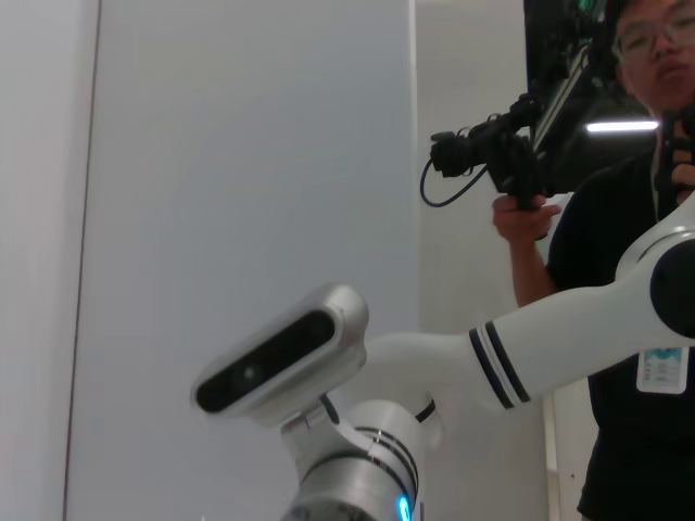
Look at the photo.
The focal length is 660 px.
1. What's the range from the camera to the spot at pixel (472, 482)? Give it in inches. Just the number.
62.8
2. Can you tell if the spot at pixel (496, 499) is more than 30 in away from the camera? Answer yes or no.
Yes
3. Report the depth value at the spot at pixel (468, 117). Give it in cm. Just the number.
167.6
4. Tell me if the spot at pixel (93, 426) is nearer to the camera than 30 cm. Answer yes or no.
No
